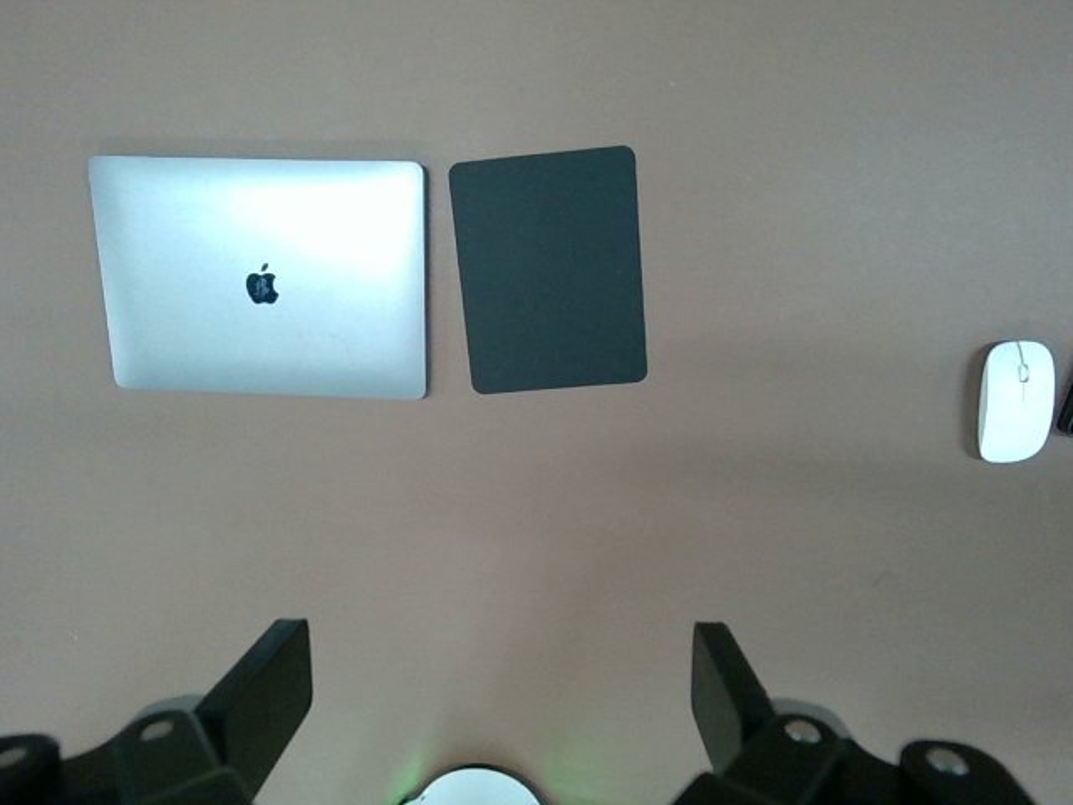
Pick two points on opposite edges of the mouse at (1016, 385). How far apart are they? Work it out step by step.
True span ≈ 11.1 cm
Edge pixels: (1016, 341), (1016, 462)
Span in the image = 462 - 341 = 121 px
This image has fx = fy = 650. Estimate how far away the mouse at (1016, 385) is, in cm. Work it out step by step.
Depth = focal length × true span / span in the image = 650 × 11.1 / 121 = 59.6 cm
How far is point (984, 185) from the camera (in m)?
0.554
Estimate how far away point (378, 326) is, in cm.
59.7
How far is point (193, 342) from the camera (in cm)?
61.3
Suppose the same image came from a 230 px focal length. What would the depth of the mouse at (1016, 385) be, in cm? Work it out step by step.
Depth = focal length × true span / span in the image = 230 × 11.1 / 121 = 21.1 cm
